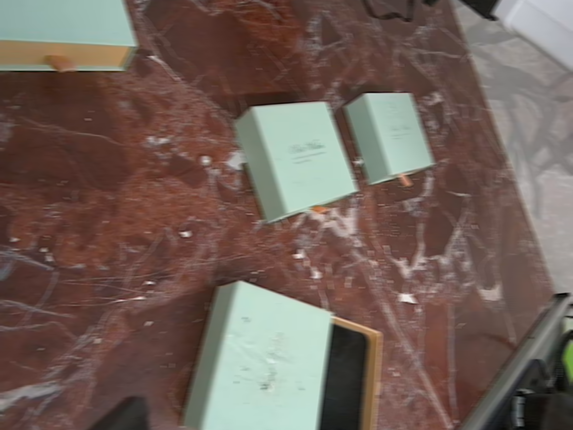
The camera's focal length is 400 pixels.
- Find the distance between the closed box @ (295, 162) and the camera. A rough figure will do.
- Roughly 35 cm.
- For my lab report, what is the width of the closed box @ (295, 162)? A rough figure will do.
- Approximately 9 cm.
